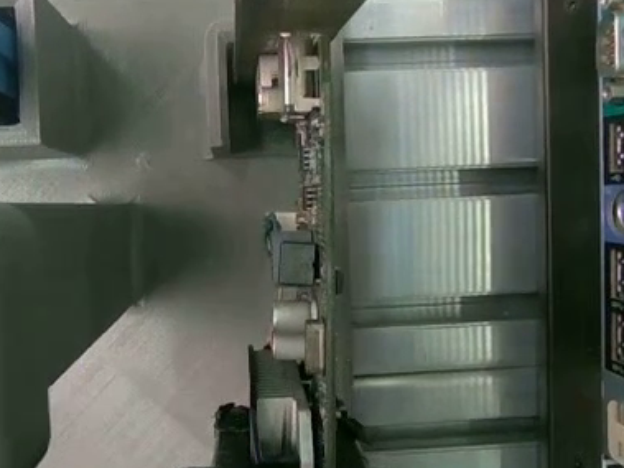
The straight-line distance between point 432,229 and the gpu at 298,261 is 84 mm.
The real-world distance between point 591,46 and point 562,68 is approximately 10 mm.
Between the gpu at 298,261 and point 591,46, the lens is nearest to the gpu at 298,261.
Of point 432,229 and point 214,55, the more remote from the camera is point 432,229.
